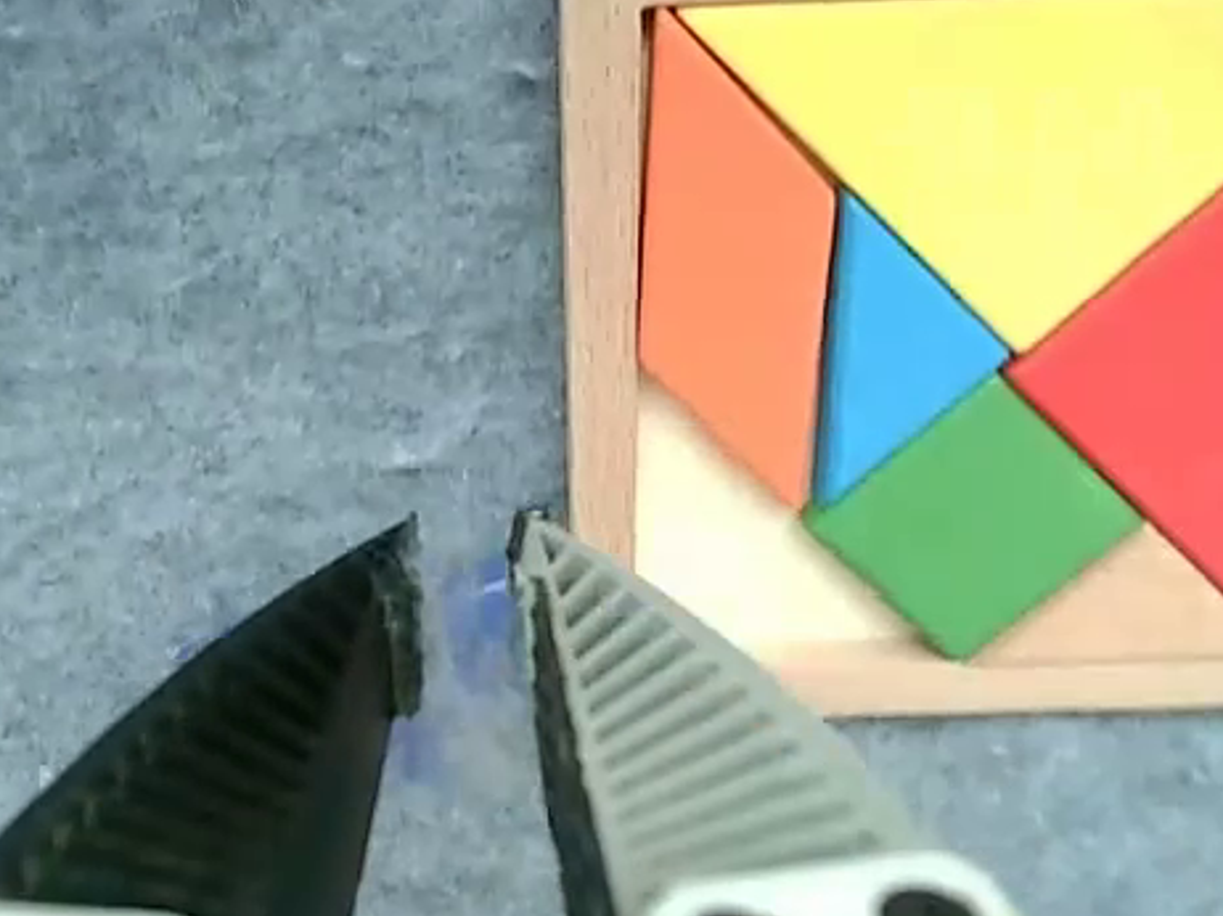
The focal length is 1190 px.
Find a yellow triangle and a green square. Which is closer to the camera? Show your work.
Yellow triangle: pixel (1033, 133), depth: about 15.4 cm
Green square: pixel (975, 522), depth: about 17.5 cm
Comparison: 15.4 < 17.5
Closer: yellow triangle
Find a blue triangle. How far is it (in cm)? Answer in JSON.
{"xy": [911, 350], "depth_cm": 16.5}
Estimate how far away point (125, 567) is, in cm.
19.2
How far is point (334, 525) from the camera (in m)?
0.189
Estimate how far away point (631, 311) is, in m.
0.165
